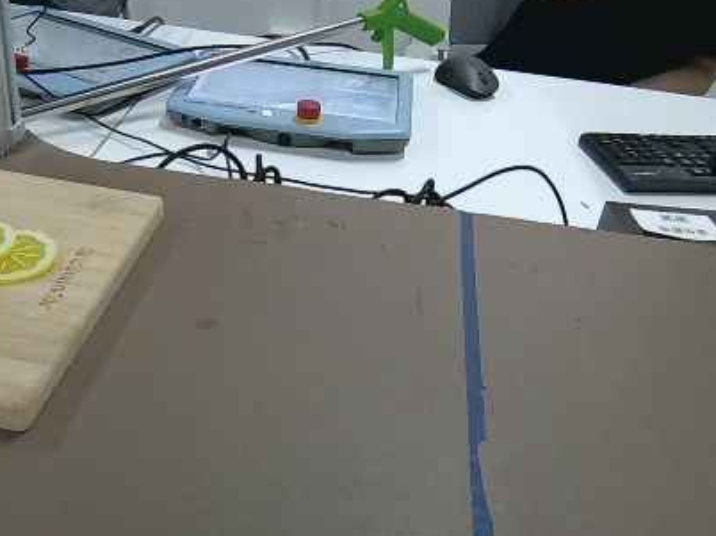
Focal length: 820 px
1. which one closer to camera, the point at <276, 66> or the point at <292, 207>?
the point at <292, 207>
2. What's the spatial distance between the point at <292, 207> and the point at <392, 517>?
around 31.2 cm
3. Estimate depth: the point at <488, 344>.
around 53.8 cm
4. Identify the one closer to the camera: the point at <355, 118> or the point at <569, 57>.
the point at <355, 118>
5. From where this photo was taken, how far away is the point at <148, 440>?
around 42.8 cm
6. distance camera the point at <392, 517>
around 40.6 cm
